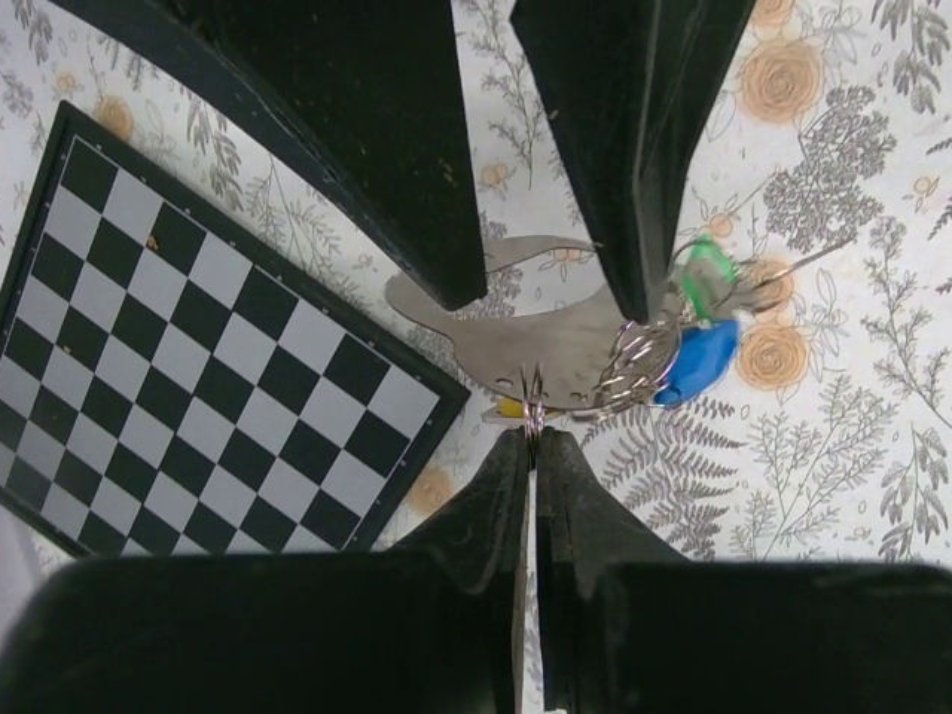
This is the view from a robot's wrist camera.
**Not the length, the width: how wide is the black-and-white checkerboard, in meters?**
0.313 meters.

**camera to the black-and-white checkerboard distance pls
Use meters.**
0.434 meters.

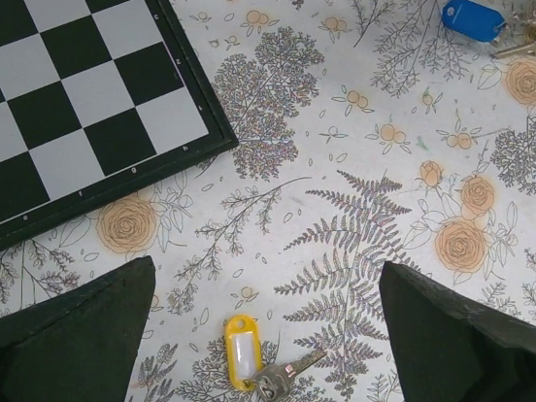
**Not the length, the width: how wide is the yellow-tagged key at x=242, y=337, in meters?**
0.022 meters.

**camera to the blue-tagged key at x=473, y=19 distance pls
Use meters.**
0.312 meters.

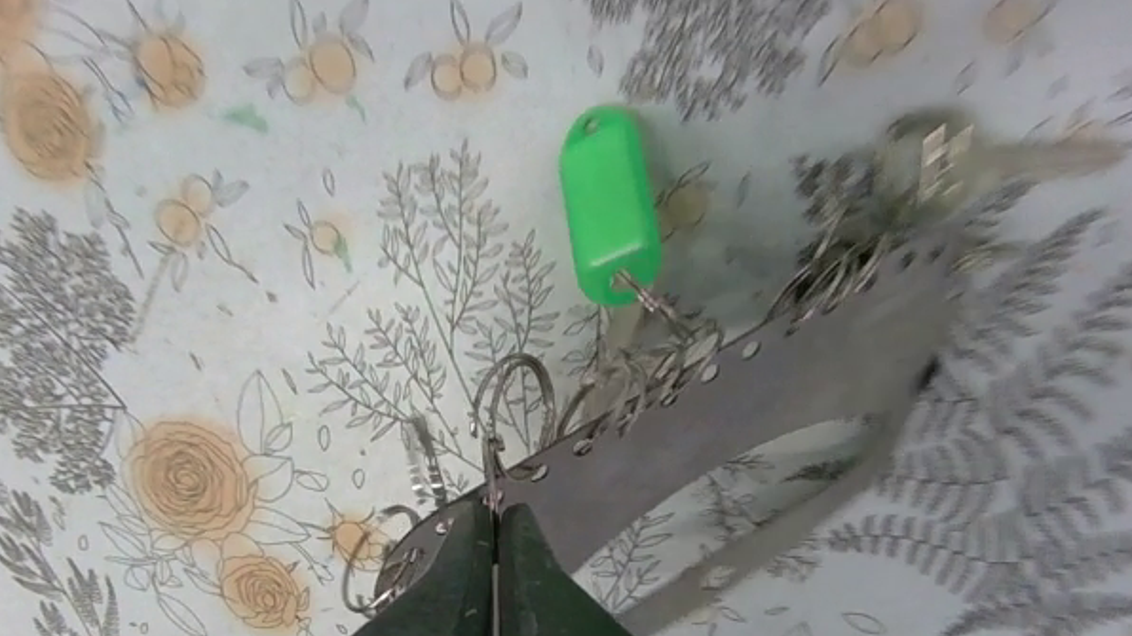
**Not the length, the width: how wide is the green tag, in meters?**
0.019 meters.

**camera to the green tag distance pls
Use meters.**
0.186 meters.

